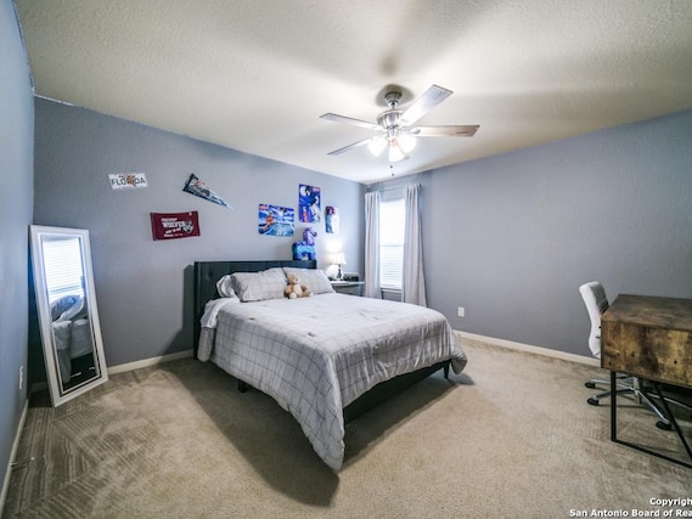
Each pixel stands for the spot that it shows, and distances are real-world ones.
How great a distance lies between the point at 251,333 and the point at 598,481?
2232 mm

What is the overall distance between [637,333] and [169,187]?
3.99m

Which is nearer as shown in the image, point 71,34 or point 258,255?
point 71,34

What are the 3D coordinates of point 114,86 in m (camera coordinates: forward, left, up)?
(2.15, 1.83, 1.36)

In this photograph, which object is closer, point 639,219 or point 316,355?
point 316,355

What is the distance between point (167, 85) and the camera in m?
2.15

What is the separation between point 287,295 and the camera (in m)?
3.21

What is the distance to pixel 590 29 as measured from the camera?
65.8 inches

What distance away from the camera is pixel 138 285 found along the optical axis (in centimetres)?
277

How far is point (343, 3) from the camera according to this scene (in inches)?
57.7

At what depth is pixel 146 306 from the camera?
2819 mm

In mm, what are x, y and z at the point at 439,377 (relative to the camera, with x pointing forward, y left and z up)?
(2729, -887, -1133)

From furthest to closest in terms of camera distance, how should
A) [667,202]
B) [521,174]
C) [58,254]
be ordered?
[521,174]
[667,202]
[58,254]

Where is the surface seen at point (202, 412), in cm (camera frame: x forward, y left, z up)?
(203, 107, -113)

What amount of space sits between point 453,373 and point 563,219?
2.14 meters

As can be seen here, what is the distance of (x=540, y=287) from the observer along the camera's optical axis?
3.38 meters

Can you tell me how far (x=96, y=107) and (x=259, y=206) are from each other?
1.79 metres

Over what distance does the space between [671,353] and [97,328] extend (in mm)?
4077

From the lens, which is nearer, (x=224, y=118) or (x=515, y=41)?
(x=515, y=41)

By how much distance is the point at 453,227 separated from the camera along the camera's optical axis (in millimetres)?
4098

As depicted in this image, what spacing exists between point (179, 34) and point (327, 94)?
1.05m

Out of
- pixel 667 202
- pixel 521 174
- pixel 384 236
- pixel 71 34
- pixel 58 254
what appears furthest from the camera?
pixel 384 236

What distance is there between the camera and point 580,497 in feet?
4.59
